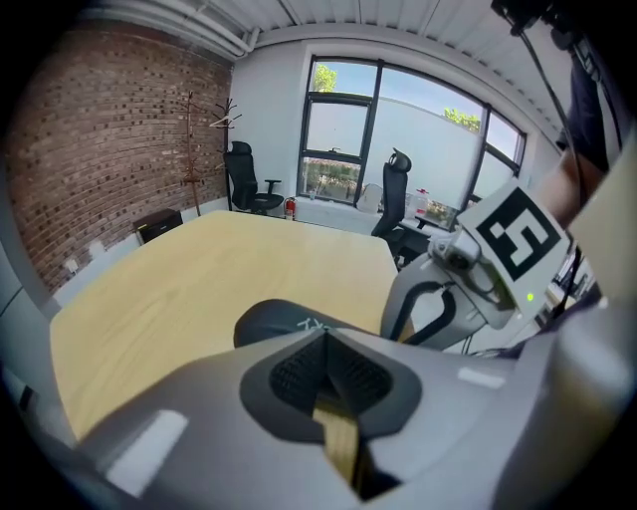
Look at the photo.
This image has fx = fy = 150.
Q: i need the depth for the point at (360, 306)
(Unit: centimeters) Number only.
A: 20.4
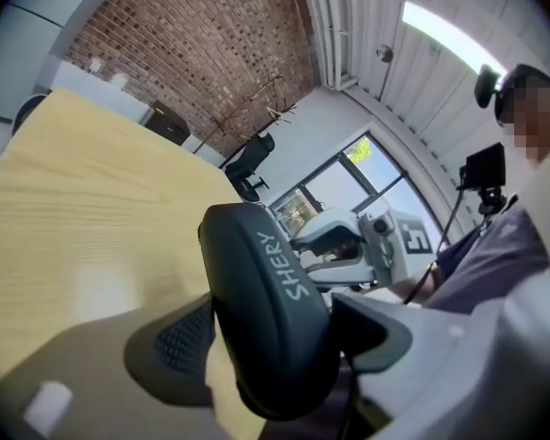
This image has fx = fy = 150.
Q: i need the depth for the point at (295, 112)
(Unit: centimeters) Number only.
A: 210.9
